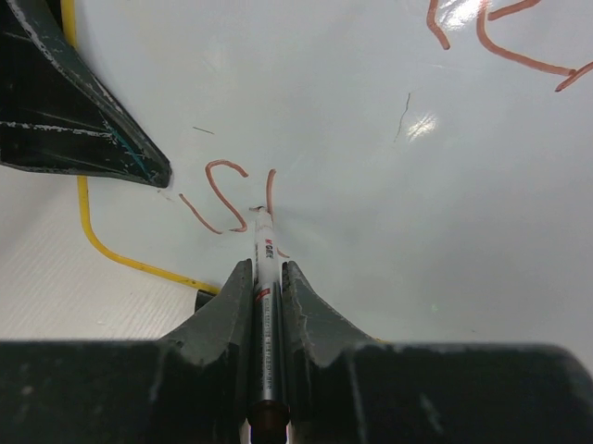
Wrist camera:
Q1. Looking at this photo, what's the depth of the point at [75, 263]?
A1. Looks like 27.9cm.

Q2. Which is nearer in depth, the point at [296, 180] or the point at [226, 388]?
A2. The point at [226, 388] is closer.

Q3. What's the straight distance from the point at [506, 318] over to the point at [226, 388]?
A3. The distance is about 20.4cm.

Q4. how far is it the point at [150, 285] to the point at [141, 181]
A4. Roughly 9.9cm.

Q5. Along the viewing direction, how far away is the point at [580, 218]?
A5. The camera is 18.7cm from the point at [580, 218].

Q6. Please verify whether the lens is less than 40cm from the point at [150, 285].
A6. Yes

